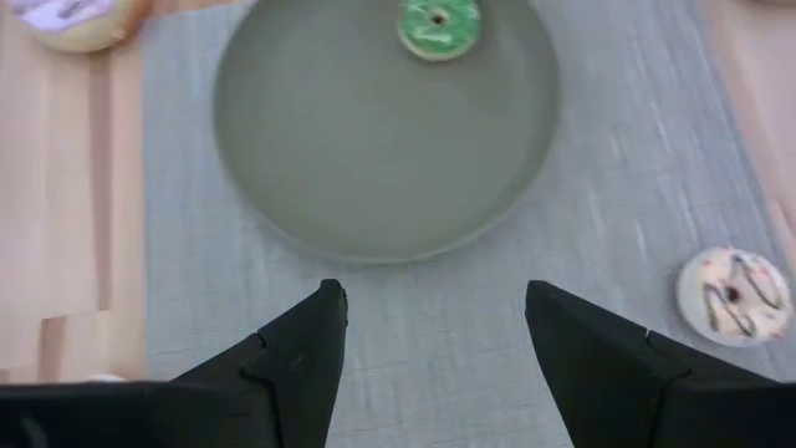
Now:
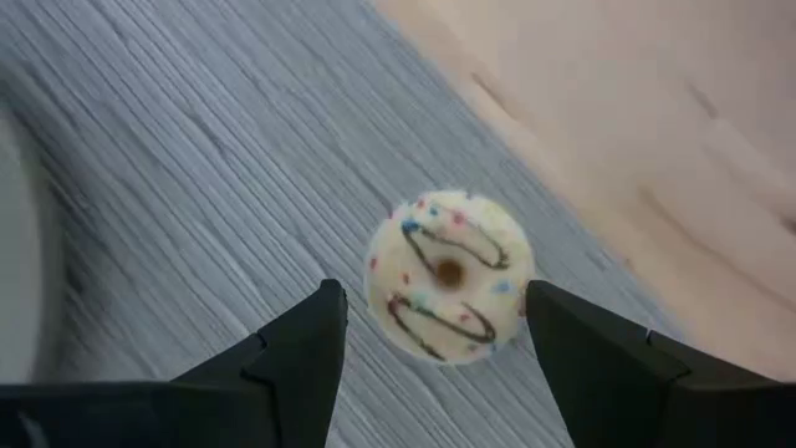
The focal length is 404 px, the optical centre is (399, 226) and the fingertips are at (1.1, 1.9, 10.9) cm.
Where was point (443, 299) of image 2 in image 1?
[729, 302]
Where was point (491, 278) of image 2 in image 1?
[763, 308]
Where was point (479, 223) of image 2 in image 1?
[774, 279]
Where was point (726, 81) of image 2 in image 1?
out of view
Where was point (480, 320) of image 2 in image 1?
[749, 322]
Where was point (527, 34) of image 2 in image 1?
out of view
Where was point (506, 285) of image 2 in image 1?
[774, 316]
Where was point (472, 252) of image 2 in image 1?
[758, 290]
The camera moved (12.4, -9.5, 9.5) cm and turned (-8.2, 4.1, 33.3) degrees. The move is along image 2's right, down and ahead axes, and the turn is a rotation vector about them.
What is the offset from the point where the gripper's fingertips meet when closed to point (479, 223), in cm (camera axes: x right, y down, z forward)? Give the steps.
Match in image 1: (774, 279)
Lens distortion: small
Corrected for the turn = (774, 279) rotated by (8.2, -4.1, -33.3) degrees = (687, 23)
Shift in x = 687 − 479 = 208 px
Pixels from centre = 687 − 399 = 288 px
Depth = (focal length × move right − pixels from centre × move ahead) / shift = (404 × 12.4 − 288 × 9.5) / 208 = (5009.6 − 2736) / 208 = 2273.6 / 208 = 10.9 cm
Right of the camera = (x − centre x) × depth / focal length = (479 − 399) × 10.9 / 404 = 2.2 cm
Down from the camera = (y − centre y) × depth / focal length = (223 − 226) × 10.9 / 404 = -0.1 cm
From the fingertips = (right, down, depth) − fingertips = (2.2, -0.1, 10.9) − (1.1, 1.9, 10.9) = (1.1, -2.0, 0.0) cm
Between the fingers? no
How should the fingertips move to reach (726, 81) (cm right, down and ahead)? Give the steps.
Match in image 1: out of view, so can't triangulate
Depth by eye ≈ 12.7 cm
Right of the camera ≈ 10.5 cm
Down from the camera ≈ -4.6 cm
From the fingertips = (right, down, depth) − fingertips = (10.5, -4.6, 12.7) − (1.1, 1.9, 10.9) = (9.4, -6.5, 1.8) cm
Between the fingers? no
